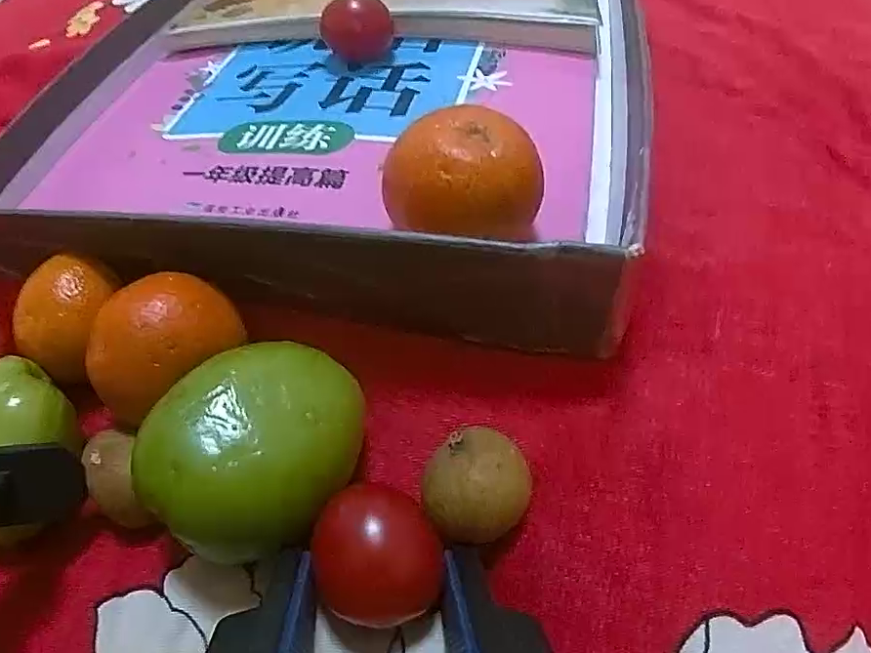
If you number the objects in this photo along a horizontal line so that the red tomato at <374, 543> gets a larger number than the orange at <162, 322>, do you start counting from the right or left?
Left
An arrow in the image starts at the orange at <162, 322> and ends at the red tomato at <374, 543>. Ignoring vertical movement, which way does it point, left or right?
Right
